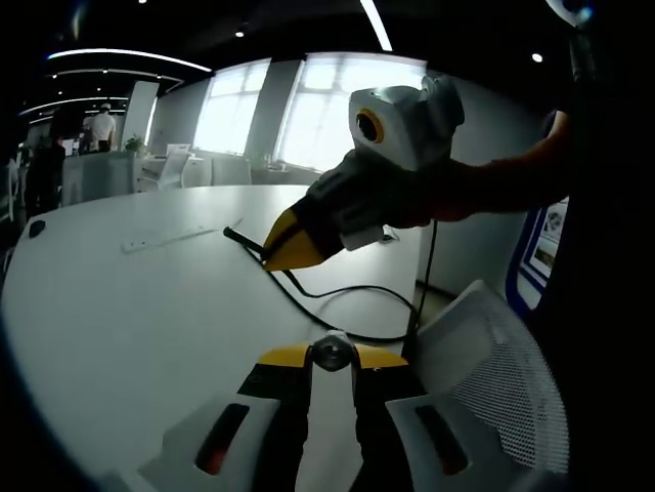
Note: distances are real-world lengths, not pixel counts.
direct distance point x=164, y=277–point x=208, y=171 ... 3.5 metres
direct distance point x=203, y=264–point x=174, y=103 ... 6.5 metres
direct distance point x=221, y=117–point x=408, y=273 ... 4.5 metres
nearer to lens (point x=221, y=117 / point x=164, y=277) ... point x=164, y=277
